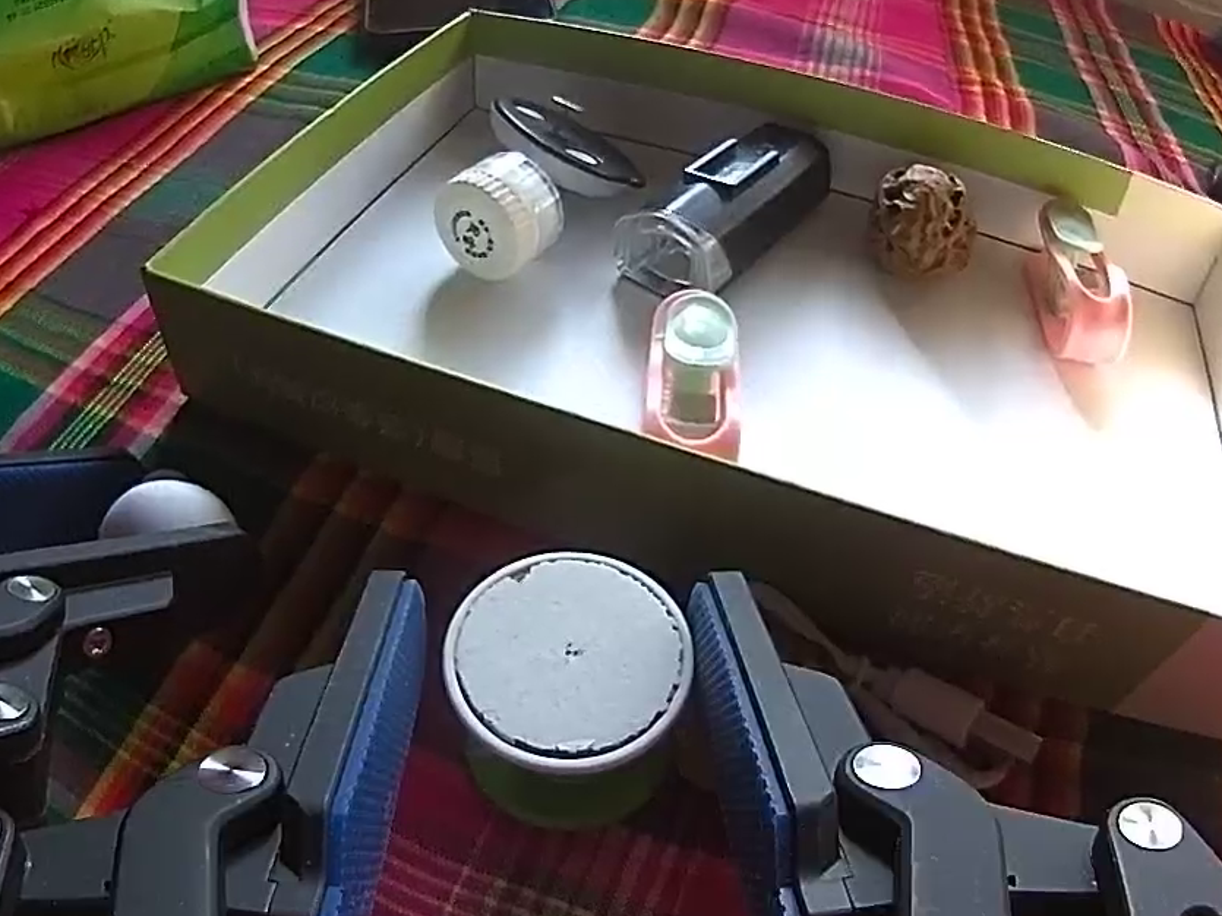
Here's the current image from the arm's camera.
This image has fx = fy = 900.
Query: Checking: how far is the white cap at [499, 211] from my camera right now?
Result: 20.1 cm.
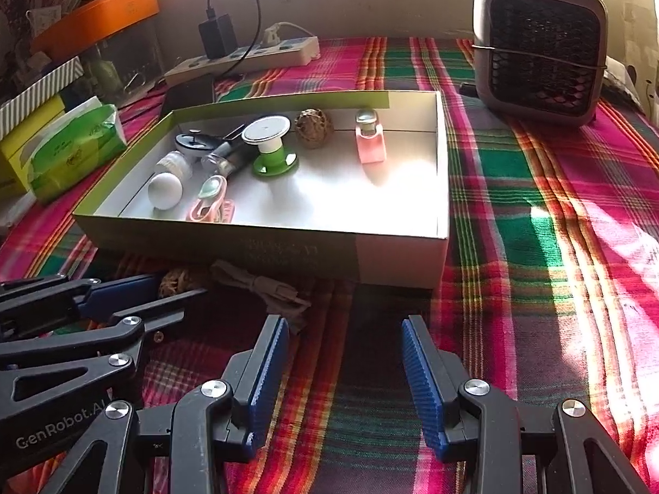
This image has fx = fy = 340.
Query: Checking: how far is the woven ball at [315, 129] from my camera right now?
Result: 22.8 cm.
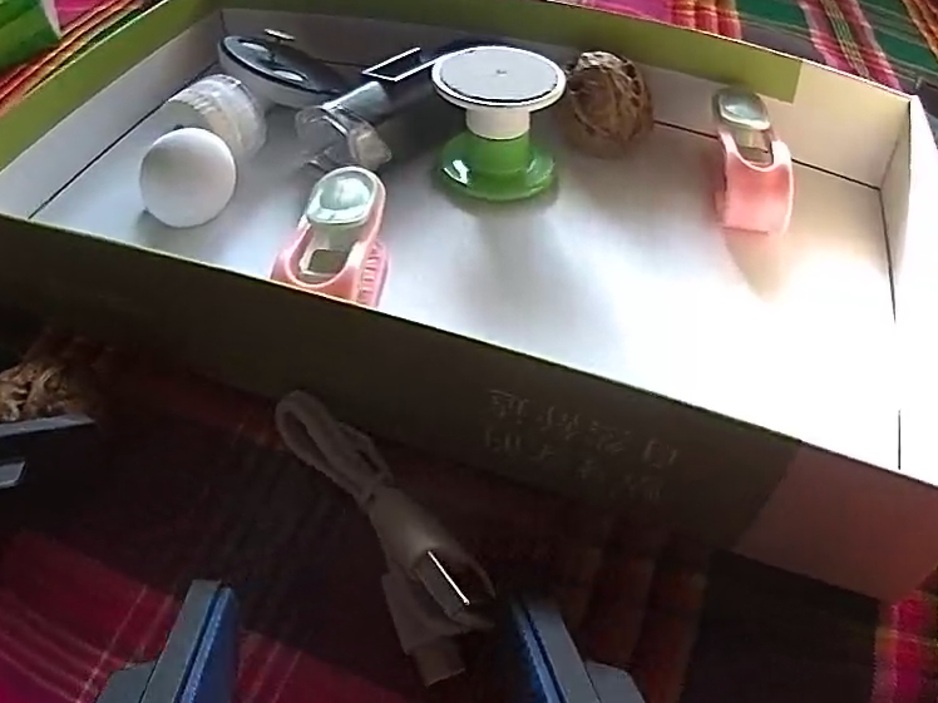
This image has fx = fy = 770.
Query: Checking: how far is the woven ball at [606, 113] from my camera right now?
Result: 19.1 cm.
